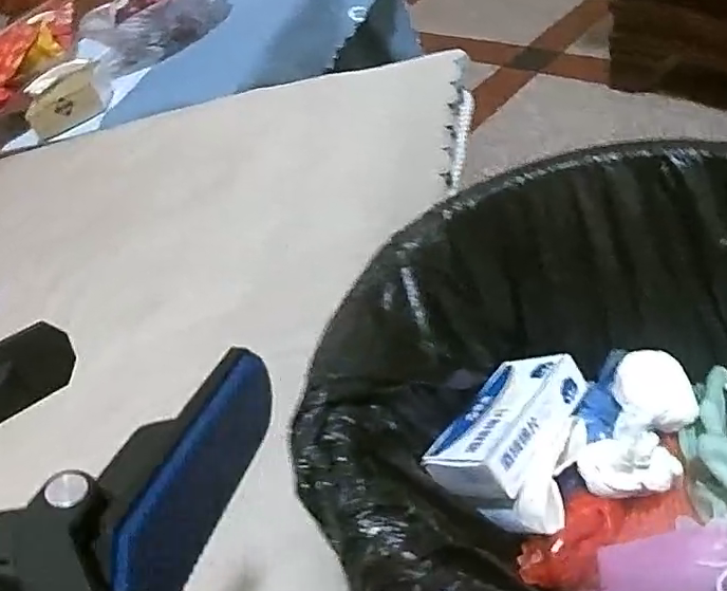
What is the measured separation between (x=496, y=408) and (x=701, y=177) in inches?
7.70

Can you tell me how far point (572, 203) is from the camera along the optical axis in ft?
1.33

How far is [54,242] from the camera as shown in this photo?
619 millimetres

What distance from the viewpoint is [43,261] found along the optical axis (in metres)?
0.60

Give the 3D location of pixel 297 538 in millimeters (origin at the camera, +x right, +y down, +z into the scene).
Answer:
(-39, 125, 319)

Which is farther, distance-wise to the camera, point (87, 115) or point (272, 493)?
point (87, 115)

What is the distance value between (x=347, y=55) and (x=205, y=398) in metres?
1.07

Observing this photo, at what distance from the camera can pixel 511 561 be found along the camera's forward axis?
0.36 metres

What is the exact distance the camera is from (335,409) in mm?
312

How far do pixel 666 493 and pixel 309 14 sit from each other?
856mm

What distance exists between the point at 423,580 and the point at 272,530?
4.68 inches

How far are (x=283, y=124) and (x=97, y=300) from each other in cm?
25.3

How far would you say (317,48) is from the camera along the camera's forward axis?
0.95 m

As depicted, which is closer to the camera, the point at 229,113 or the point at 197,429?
the point at 197,429

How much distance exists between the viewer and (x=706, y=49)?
1.09m

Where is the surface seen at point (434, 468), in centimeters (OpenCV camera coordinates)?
(3.7, 10.1, 36.7)

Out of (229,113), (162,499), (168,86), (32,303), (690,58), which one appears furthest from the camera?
(690,58)

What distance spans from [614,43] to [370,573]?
1.33 metres

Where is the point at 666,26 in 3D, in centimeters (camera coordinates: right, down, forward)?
(60.5, -54.4, 113.3)

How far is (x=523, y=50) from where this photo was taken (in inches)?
62.72

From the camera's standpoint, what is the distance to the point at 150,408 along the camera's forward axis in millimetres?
416

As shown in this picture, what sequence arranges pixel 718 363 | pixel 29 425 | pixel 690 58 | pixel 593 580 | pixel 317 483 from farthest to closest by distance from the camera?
pixel 690 58
pixel 29 425
pixel 718 363
pixel 593 580
pixel 317 483
